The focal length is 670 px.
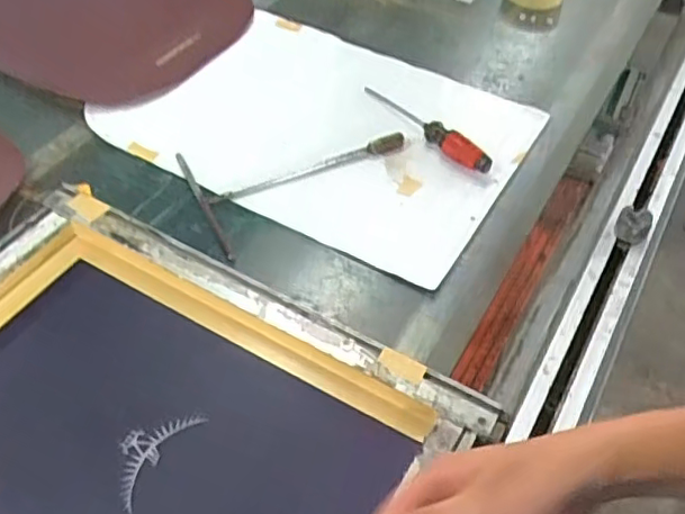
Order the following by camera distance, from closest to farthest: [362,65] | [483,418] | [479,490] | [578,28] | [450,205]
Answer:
[479,490] < [483,418] < [450,205] < [362,65] < [578,28]

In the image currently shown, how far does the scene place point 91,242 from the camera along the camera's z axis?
29.69 inches

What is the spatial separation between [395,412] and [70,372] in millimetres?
326

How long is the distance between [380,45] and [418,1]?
175mm

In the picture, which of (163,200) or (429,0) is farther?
(429,0)

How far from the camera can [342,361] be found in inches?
26.02

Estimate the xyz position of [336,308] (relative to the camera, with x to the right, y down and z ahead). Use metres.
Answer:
(-0.006, 0.056, 0.727)

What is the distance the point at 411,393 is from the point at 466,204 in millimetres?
292

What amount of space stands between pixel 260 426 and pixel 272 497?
0.067 metres

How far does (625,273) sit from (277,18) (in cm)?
64.8

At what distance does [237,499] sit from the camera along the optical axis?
64.5 cm

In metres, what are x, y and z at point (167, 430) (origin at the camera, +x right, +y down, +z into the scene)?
(-0.166, 0.164, 0.638)

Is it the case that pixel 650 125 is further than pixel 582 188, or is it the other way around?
pixel 582 188

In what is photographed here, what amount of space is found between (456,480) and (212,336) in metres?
0.374

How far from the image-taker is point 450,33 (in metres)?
1.066

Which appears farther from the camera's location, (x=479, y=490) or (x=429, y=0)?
(x=429, y=0)

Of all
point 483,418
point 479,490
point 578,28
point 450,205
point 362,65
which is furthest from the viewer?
point 578,28

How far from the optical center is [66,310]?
2.332 feet

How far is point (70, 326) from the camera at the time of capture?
69.9 centimetres

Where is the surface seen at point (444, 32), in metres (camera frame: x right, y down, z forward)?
(0.163, -0.358, 1.068)

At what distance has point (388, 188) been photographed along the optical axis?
0.848 meters

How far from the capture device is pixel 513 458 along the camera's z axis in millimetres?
388

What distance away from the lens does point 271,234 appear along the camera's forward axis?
80.0 centimetres
